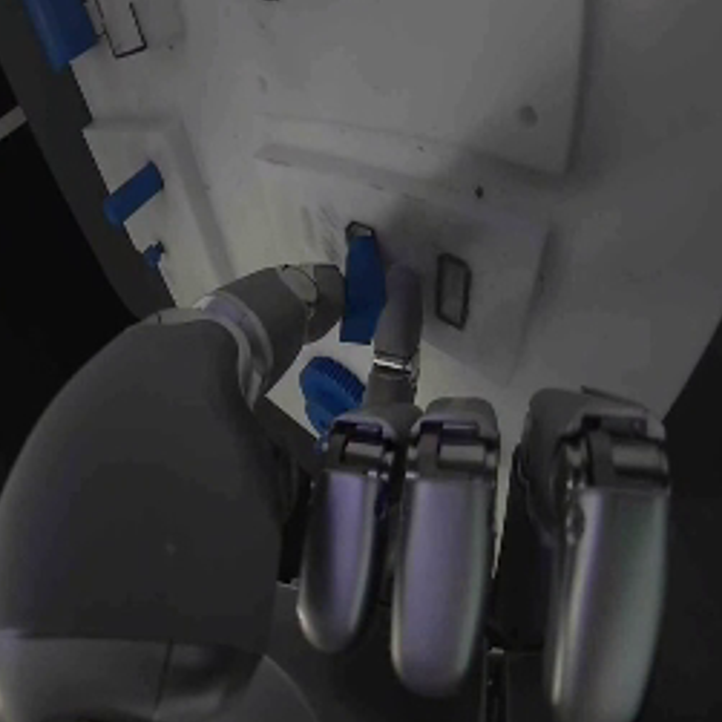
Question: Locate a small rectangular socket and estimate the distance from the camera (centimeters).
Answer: (453, 283), 12.5 cm

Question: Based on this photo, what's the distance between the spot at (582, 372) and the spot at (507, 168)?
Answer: 5.9 cm

